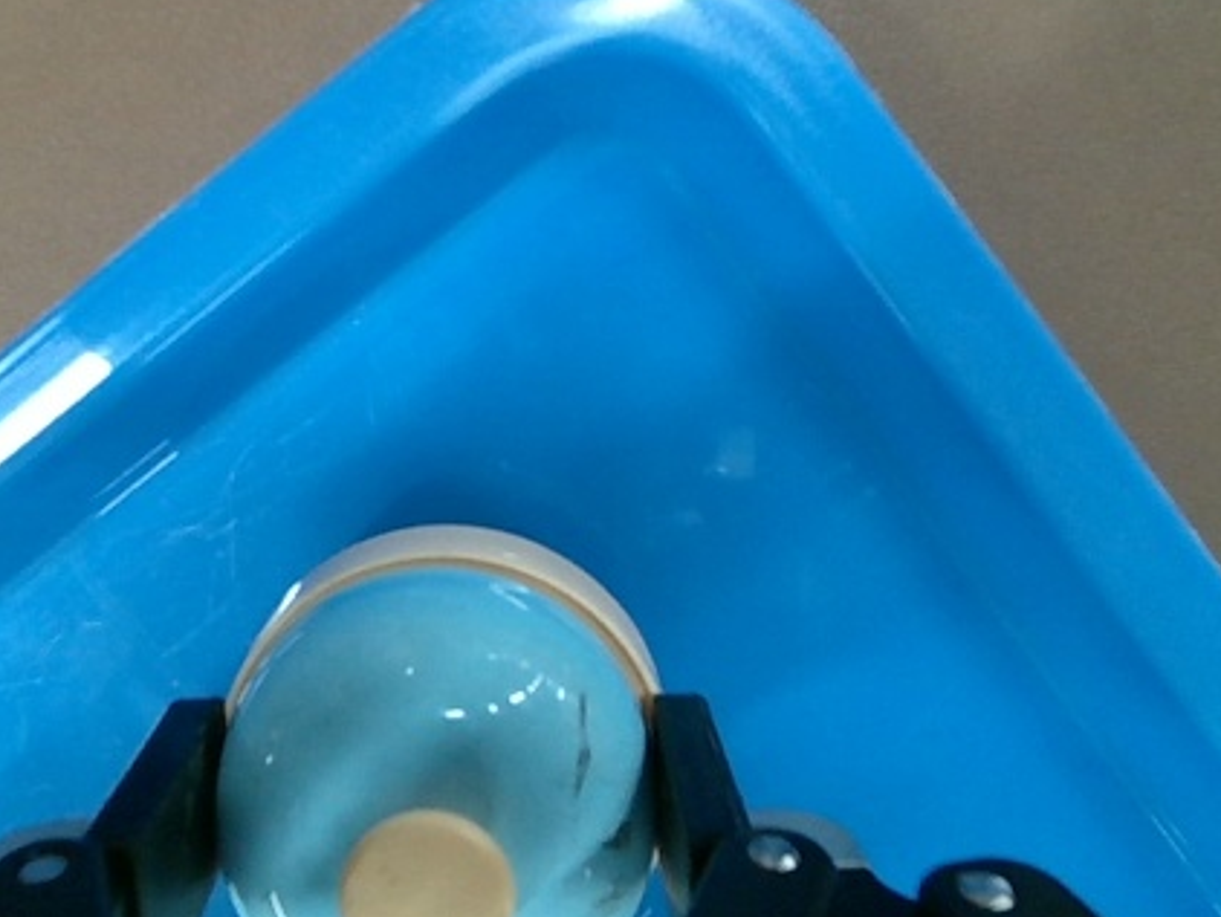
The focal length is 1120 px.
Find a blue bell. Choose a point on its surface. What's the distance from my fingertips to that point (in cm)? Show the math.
Where the fingertips would meet: at (436, 744), depth: about 16.4 cm
Blue bell: at (438, 791), depth: about 12.9 cm
Forward = object depth - fingertip depth = 12.9 - 16.4 = -3.5 cm
Right of the fingertips: about 0.3 cm
Down from the fingertips: about -0.7 cm
Straight-line distance = sqrt(forward^2 + right^2 + down^2) = sqrt((-3.5)^2 + 0.3^2 + (-0.7)^2) = 3.6 cm
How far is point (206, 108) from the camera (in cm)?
17.4
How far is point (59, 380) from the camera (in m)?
0.145
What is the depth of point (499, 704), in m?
0.132
